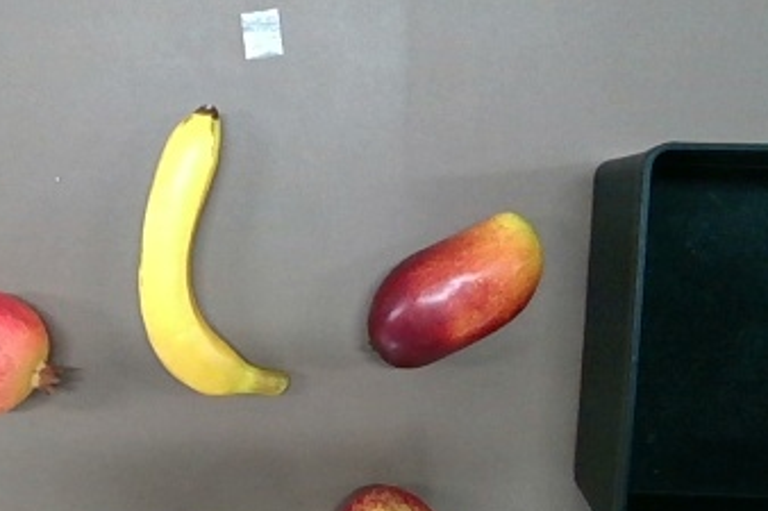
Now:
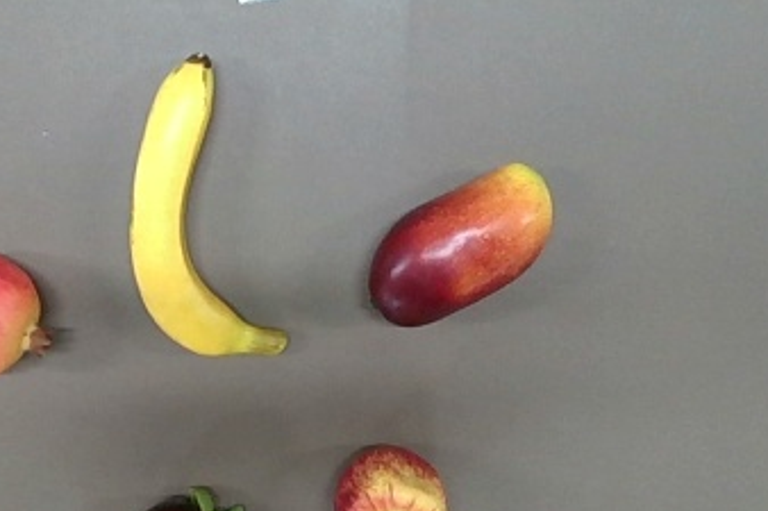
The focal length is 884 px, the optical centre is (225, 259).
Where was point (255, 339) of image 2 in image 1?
[257, 380]
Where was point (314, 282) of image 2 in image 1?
[315, 325]
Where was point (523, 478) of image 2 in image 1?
out of view
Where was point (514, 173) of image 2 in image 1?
[506, 222]
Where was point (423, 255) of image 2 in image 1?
[420, 299]
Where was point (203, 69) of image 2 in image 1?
[211, 120]
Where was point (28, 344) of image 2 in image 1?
[37, 381]
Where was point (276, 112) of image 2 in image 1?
[279, 162]
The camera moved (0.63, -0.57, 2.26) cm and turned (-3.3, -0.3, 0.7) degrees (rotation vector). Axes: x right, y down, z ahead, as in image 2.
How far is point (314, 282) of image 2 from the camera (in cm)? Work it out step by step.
Same point in image 1: (315, 325)
Lens distortion: small
Corrected for the turn = (315, 325) rotated by (3.3, 0.3, -0.7) degrees = (320, 273)
Shift in y = 273 - 282 = -9 px, too small to triangulate
Estimated depth ≈ 56.4 cm
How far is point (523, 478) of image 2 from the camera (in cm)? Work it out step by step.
Same point in image 1: out of view, so can't triangulate
Estimated depth ≈ 57.8 cm
